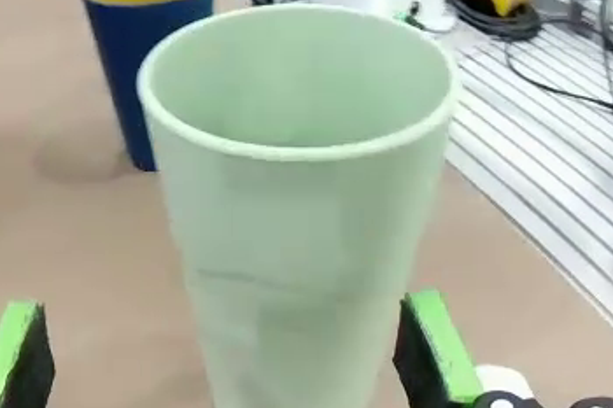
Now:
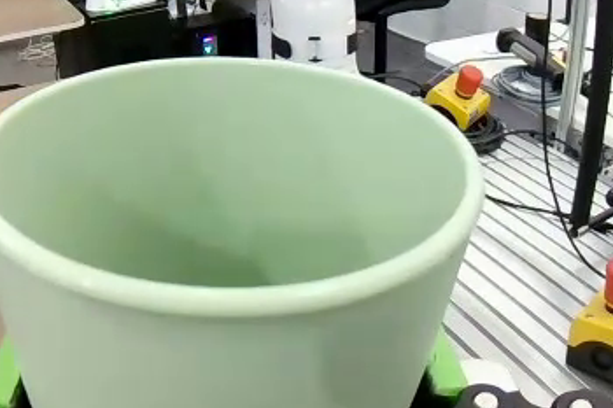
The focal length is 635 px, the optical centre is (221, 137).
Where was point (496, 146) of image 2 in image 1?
[534, 34]
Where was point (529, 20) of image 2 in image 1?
out of view
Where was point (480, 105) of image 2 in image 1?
out of view
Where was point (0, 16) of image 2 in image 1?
out of view
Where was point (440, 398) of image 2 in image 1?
on the gripper
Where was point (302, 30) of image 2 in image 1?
out of view
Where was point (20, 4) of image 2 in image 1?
out of view
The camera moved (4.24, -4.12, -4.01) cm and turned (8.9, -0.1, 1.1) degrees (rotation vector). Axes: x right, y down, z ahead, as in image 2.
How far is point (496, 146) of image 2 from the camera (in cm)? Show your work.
Same point in image 1: (534, 34)
Lens distortion: too large to triangulate
Depth ≈ 91.4 cm
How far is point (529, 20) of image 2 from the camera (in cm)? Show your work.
Same point in image 1: out of view, so can't triangulate
Depth ≈ 114.3 cm
